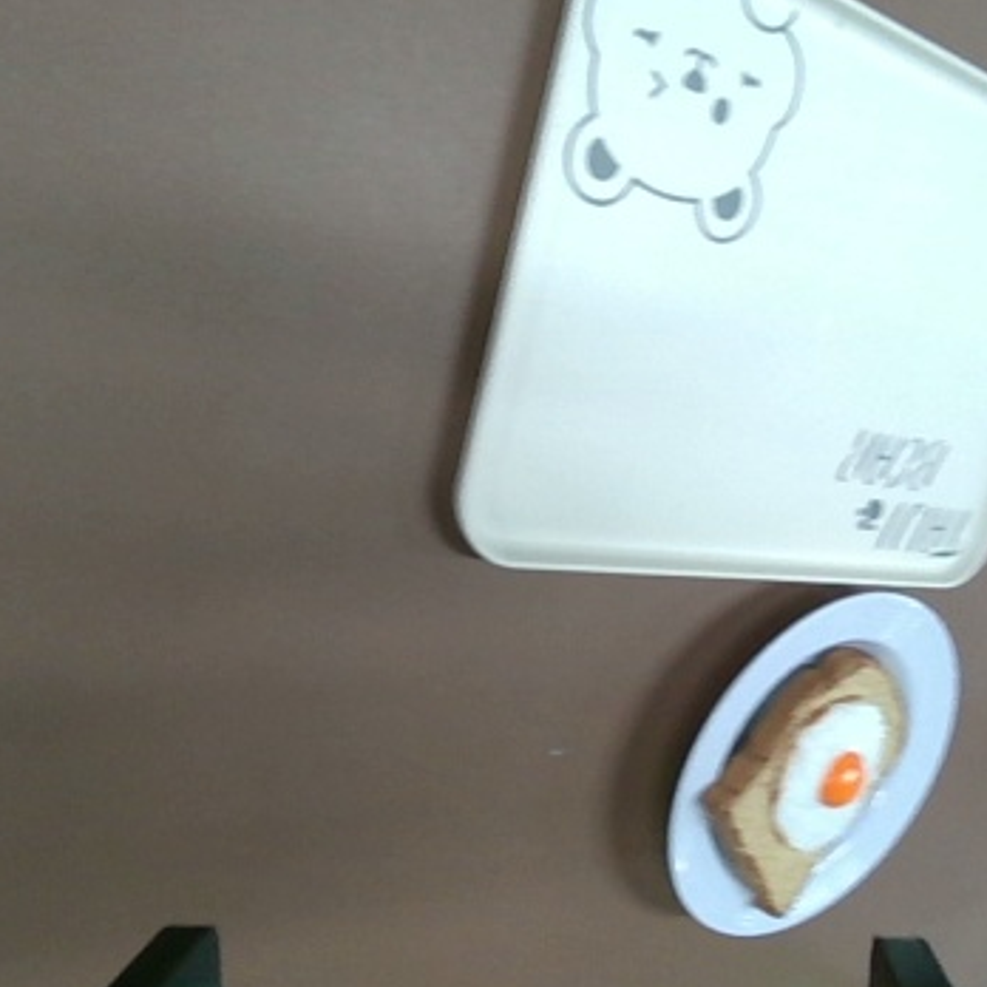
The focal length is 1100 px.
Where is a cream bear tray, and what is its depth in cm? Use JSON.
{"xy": [806, 245], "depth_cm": 51.8}
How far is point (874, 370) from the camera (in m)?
0.576
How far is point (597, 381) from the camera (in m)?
0.478
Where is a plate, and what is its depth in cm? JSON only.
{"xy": [894, 628], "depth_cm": 62.7}
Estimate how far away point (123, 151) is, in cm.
34.5
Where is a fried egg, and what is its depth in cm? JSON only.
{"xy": [829, 775], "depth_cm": 59.7}
